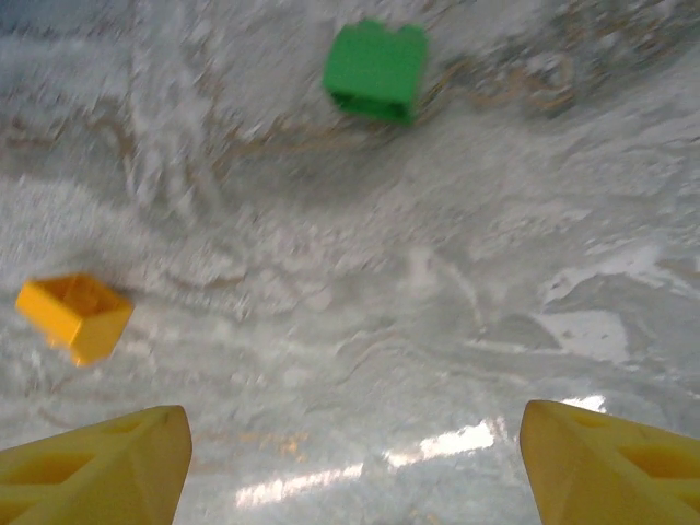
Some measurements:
For an observer opposite the camera and looking at it, does the yellow brick at (83, 316) appear to the right of the green brick at (375, 65)?
=> yes
Were the photo printed and hung upside down on a wall, which of the yellow brick at (83, 316) or the green brick at (375, 65) would be seen nearer the ceiling?
=> the yellow brick
From the camera's view, is it untrue that the green brick at (375, 65) is not to the left of the yellow brick at (83, 316)?
=> no
If a gradient fades the image to black at its top edge, which of the yellow brick at (83, 316) or the green brick at (375, 65) would be dimmed more?
=> the green brick
